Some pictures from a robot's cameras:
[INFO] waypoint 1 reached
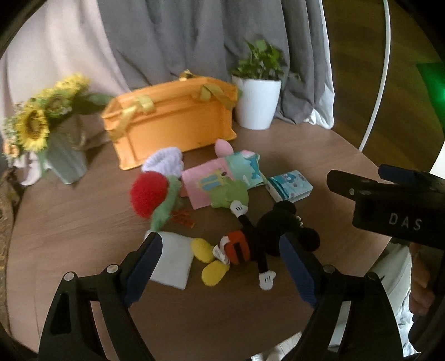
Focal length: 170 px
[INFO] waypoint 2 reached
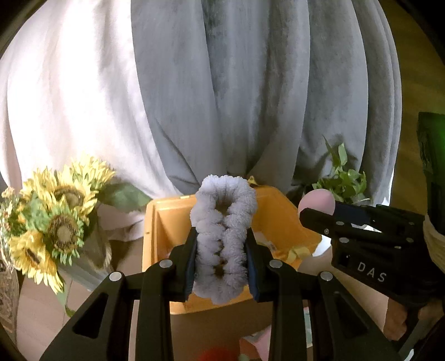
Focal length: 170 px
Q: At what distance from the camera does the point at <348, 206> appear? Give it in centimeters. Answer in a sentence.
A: Its depth is about 13.8 cm.
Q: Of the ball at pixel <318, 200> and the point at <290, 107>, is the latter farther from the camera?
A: Yes
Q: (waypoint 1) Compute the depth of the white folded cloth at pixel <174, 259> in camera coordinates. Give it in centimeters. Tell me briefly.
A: Estimated at 21.2 cm.
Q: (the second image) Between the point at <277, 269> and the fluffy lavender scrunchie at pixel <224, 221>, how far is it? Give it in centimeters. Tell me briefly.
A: 4.4 cm or so.
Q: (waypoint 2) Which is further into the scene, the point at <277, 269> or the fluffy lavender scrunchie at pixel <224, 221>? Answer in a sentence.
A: The fluffy lavender scrunchie at pixel <224, 221> is further away.
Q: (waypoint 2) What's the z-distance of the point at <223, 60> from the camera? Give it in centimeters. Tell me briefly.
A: Maybe 24.0 cm.
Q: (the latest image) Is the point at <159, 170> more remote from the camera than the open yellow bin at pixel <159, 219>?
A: Yes
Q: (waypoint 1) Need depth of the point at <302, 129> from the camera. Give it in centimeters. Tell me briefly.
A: Around 49.5 cm.
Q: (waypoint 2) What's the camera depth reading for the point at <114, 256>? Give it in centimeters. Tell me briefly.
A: About 35.2 cm from the camera.
